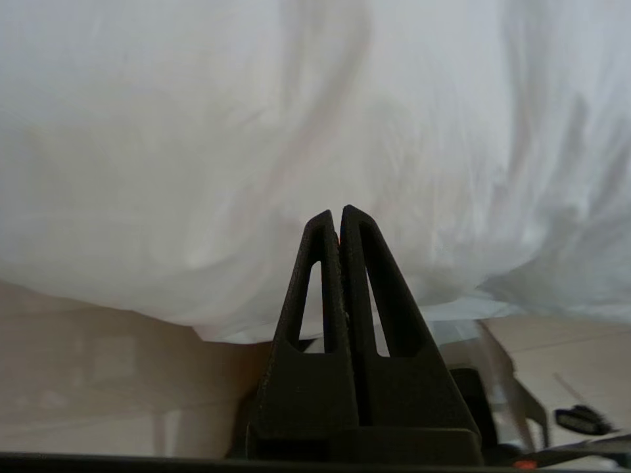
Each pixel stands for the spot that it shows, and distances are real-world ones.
* **range the point at (x=183, y=63) to the point at (x=95, y=261):** 15 cm
* **camera depth of the point at (x=191, y=261):** 32 cm
* **the point at (x=8, y=297) depth:** 69 cm
